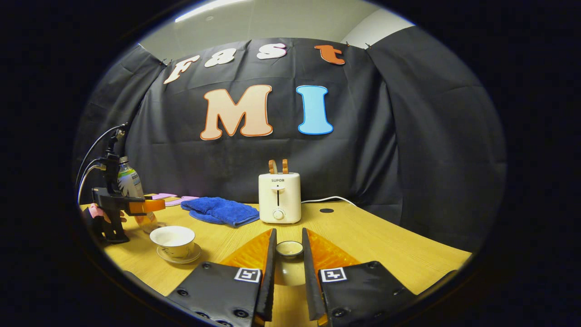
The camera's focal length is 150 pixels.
<question>Please compare the wooden table at (385, 245) and point (283, 183) and say which is nearer to the camera. Reply in plain English.</question>
<answer>I'd say the wooden table at (385, 245).</answer>
<question>The teacup lid at (289, 249) or the cream toaster at (279, 197): which one is nearer the camera? Reply in plain English.</question>
<answer>The teacup lid is nearer.</answer>
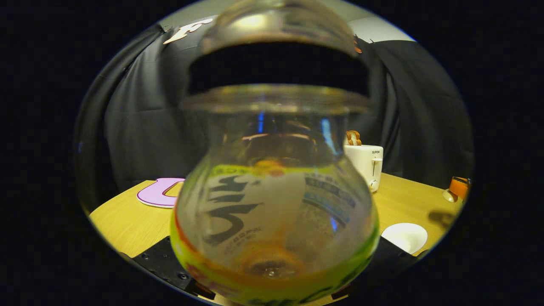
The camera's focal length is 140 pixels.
<question>Please compare point (374, 177) and point (171, 157) and say which is nearer to the camera. Reply in plain English.</question>
<answer>I'd say point (374, 177).</answer>
<question>Point (185, 168) or point (388, 154): which one is nearer the camera? Reply in plain English.</question>
<answer>Point (185, 168) is nearer.</answer>
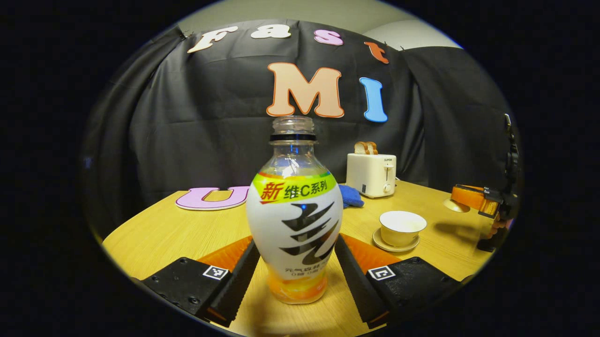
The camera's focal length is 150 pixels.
<question>Please compare point (373, 199) and point (348, 219) and say which is nearer to the camera. Reply in plain English.</question>
<answer>I'd say point (348, 219).</answer>
<question>Point (230, 87) or point (319, 218): which one is nearer the camera? Reply in plain English.</question>
<answer>Point (319, 218) is nearer.</answer>
